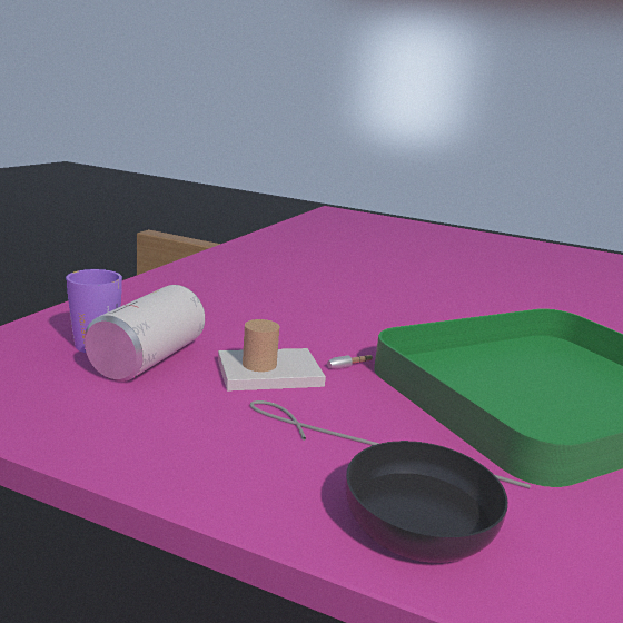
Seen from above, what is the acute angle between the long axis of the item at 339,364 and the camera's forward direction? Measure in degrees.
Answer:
58 degrees
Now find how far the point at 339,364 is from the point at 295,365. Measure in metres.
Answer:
0.051 m
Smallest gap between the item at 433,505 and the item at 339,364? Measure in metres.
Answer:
0.190 m
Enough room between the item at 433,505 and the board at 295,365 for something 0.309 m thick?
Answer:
no
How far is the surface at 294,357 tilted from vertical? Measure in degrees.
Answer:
90 degrees
